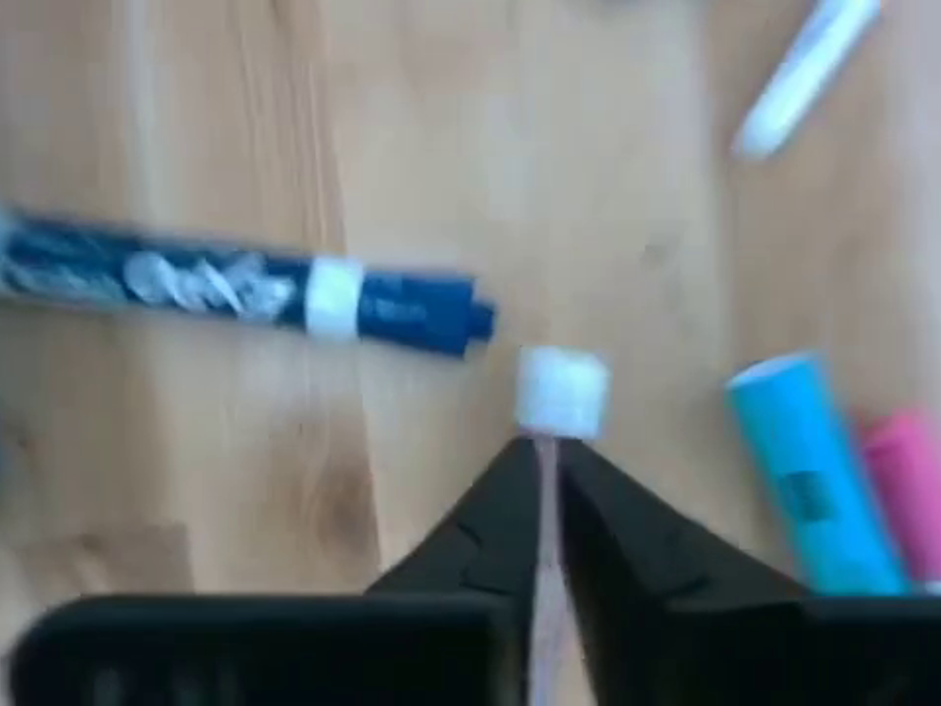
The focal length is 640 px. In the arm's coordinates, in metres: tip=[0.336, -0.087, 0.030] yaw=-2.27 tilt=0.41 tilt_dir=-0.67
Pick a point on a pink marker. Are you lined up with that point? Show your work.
Pink marker: pixel (904, 450)
Where the gripper would land: (539, 451)
Offset right in the picture ≈ 0.080 m
Offset up in the picture ≈ 0.001 m
Picture right, in the arm's axes = (cos(yaw), sin(yaw)) = (cos(-2.27), sin(-2.27)) = (-0.644, -0.765)
Picture up, in the arm's axes = (-sin(yaw), cos(yaw)) = (0.765, -0.644)
Move = offset right × picture right + offset up × picture up = 0.080 × (-0.644, -0.765) + 0.001 × (0.765, -0.644) = (-0.051, -0.062) m
Target = tip + move = (0.336, -0.087) + (-0.051, -0.062) = (0.285, -0.149) m
Length of the move = √((-0.051)² + (-0.062)²) = 0.080 m
Lined up (within 0.02 m)? 0.080 ≥ 0.02, so no
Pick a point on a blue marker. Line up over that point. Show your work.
Blue marker: pixel (787, 410)
Where the gripper would land: (539, 451)
Offset right in the picture ≈ 0.051 m
Offset up in the picture ≈ 0.010 m
Picture right, in the arm's axes = (cos(yaw), sin(yaw)) = (cos(-2.27), sin(-2.27)) = (-0.644, -0.765)
Picture up, in the arm's axes = (-sin(yaw), cos(yaw)) = (0.765, -0.644)
Move = offset right × picture right + offset up × picture up = 0.051 × (-0.644, -0.765) + 0.010 × (0.765, -0.644) = (-0.025, -0.045) m
Target = tip + move = (0.336, -0.087) + (-0.025, -0.045) = (0.311, -0.132) m
Length of the move = √((-0.025)² + (-0.045)²) = 0.051 m
Lined up before the move (within 0.02 m)? 0.051 ≥ 0.02, so no
